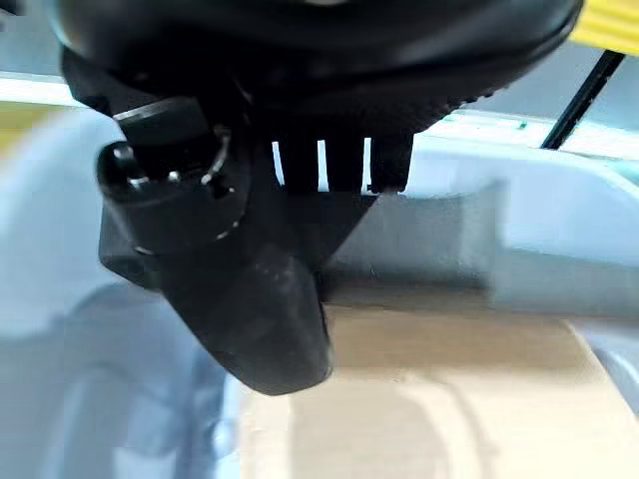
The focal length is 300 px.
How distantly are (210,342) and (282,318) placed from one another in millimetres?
20

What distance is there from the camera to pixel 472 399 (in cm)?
18.2

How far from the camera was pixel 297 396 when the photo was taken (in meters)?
0.18

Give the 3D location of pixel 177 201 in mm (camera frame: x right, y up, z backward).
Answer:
(-24, 8, -51)

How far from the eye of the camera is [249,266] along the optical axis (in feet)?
0.20

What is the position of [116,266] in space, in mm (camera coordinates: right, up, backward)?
(-60, -6, -91)

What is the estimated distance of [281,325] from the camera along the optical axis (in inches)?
2.96

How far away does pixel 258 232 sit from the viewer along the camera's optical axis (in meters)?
0.06

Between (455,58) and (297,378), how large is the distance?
0.287 ft

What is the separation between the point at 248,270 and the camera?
0.207 ft

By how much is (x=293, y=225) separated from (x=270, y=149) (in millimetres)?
18

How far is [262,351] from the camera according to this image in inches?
3.18

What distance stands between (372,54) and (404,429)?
0.596 ft

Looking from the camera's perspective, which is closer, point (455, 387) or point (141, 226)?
point (141, 226)

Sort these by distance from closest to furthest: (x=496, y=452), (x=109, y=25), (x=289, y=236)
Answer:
(x=109, y=25) < (x=289, y=236) < (x=496, y=452)

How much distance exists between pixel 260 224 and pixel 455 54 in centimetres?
4.3

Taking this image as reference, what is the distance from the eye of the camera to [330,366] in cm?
10.2

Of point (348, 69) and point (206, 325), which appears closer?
point (348, 69)

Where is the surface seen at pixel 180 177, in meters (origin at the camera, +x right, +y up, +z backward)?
(-0.024, 0.012, -0.052)

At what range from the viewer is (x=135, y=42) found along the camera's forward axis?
0.04 meters

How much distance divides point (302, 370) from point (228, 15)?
0.277 feet

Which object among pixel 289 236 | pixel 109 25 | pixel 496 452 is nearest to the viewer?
pixel 109 25
